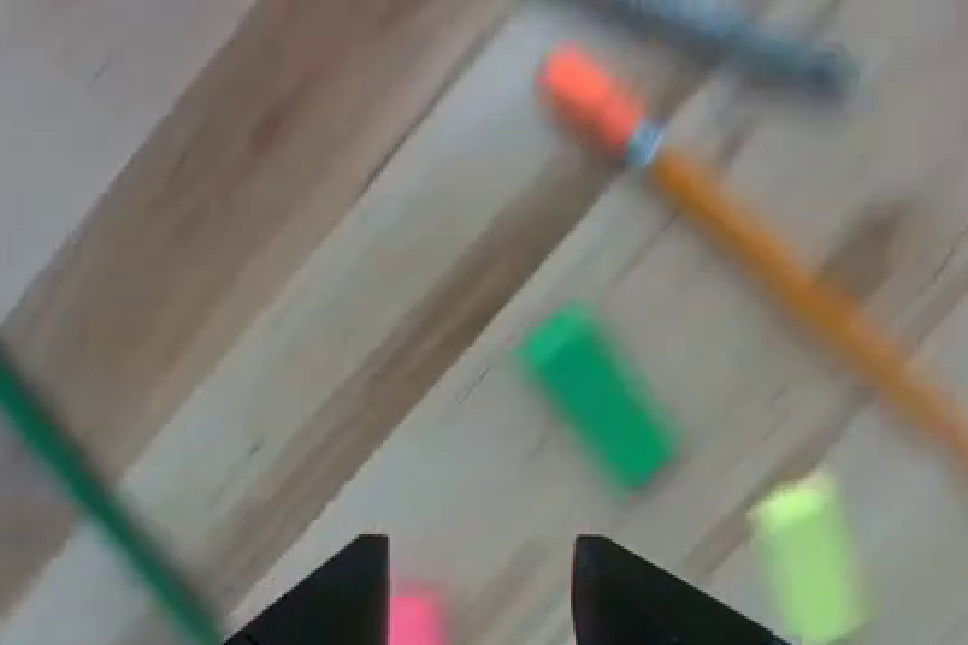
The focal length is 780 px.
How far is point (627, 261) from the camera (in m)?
0.199
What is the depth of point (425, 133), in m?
0.185
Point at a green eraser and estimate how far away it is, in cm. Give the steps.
Position in the image: (595, 388)
Edges: (546, 322), (656, 472)
Span in the image = √((656 − 546)² + (472 − 322)²) = 186 px
Real span ≈ 5.0 cm
Distance from the camera = focal length × real span / span in the image = 780 × 5.0 / 186 = 21.0 cm
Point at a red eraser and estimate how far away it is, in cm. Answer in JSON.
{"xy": [420, 636], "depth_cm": 21.3}
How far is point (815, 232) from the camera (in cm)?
20.4
